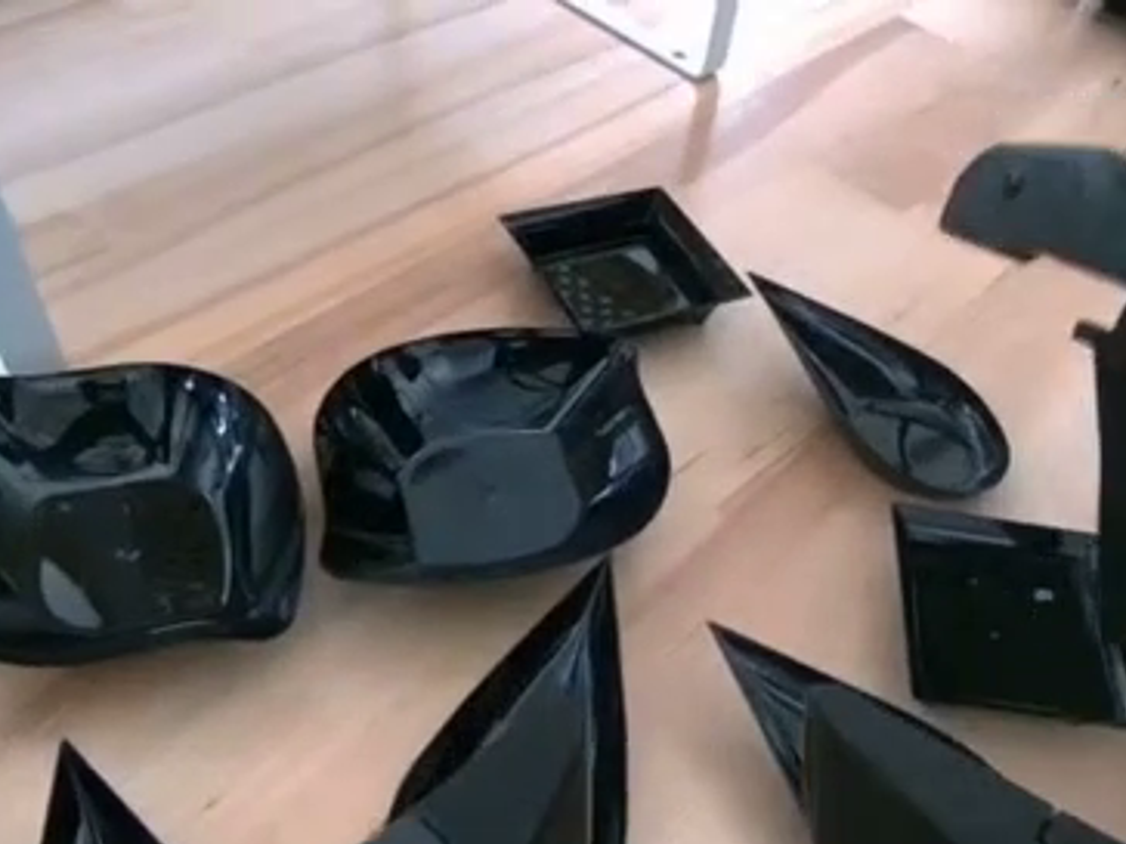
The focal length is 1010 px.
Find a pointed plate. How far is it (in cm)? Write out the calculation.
Pixel: (911, 415)
Edges: (774, 282), (981, 489)
Size in pixels = sqrt((981 - 774)^2 + (489 - 282)^2) = 293 px
Physical size: about 9.2 cm
Depth = focal length * physical size / size in pixels = 1010 * 9.2 / 293 = 31.7 cm
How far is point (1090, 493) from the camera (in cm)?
31.8
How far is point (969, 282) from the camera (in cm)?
37.7
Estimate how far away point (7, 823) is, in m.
0.210
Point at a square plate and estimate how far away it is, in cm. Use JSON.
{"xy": [1016, 650], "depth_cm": 26.1}
